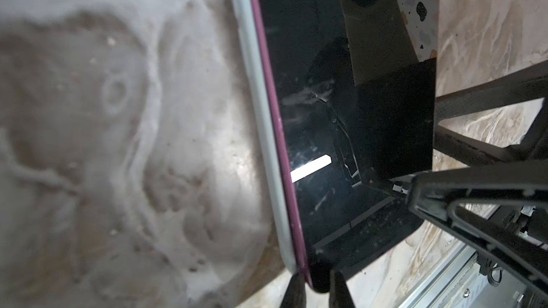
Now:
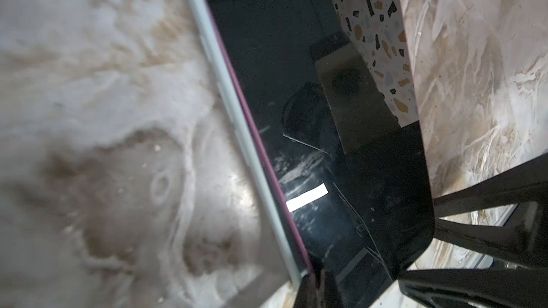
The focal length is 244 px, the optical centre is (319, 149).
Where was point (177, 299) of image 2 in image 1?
[134, 235]
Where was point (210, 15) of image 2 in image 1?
out of view
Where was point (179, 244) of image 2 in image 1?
[139, 170]
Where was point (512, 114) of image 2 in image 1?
hidden
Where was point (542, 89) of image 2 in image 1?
out of view
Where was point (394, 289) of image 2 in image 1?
[380, 261]
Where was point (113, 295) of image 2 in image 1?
[51, 217]
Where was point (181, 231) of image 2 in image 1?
[141, 154]
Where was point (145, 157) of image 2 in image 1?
[95, 50]
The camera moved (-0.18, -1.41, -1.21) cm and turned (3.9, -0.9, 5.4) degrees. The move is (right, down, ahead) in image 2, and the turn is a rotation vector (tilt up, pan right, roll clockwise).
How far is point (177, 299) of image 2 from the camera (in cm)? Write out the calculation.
Match in image 1: (134, 235)
Lens distortion: small, but non-square pixels can throw off triangulation
Estimated depth ≈ 7.9 cm
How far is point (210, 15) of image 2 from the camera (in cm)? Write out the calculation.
Match in image 1: out of view, so can't triangulate
Estimated depth ≈ 7.1 cm
